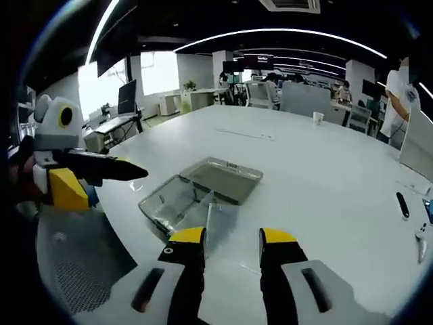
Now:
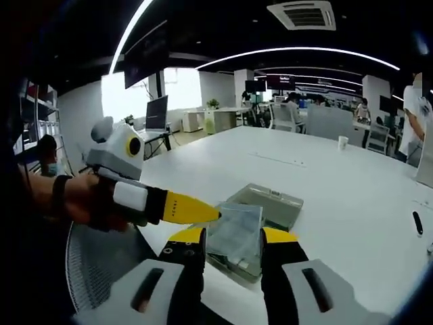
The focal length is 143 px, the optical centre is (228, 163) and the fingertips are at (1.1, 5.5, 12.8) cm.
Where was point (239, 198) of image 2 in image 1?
[196, 171]
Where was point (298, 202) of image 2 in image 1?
[256, 174]
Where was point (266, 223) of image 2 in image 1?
[215, 196]
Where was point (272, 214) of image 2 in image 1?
[225, 187]
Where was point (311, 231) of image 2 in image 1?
[270, 206]
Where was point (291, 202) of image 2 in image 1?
[248, 174]
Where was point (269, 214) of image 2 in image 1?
[222, 187]
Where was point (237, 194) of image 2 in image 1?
[194, 167]
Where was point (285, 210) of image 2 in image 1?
[240, 183]
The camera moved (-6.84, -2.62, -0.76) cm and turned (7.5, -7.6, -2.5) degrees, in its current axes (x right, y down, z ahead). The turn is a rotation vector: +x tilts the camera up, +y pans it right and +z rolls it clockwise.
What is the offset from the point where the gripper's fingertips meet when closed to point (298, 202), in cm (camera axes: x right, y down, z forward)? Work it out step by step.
In image 1: (256, 174)
Lens distortion: too large to triangulate
Depth by eye ≈ 32.3 cm
Right of the camera ≈ 18.0 cm
Down from the camera ≈ 9.9 cm
From the fingertips = (right, down, depth) - fingertips = (18.0, 9.9, 32.3) - (1.1, 5.5, 12.8) = (16.9, 4.4, 19.5) cm
Between the fingers? no
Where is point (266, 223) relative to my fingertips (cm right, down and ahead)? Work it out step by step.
In image 1: (215, 196)
Lens distortion: too large to triangulate
Depth by eye ≈ 26.2 cm
Right of the camera ≈ 7.7 cm
Down from the camera ≈ 12.1 cm
From the fingertips = (right, down, depth) - fingertips = (7.7, 12.1, 26.2) - (1.1, 5.5, 12.8) = (6.6, 6.6, 13.4) cm
Between the fingers? no
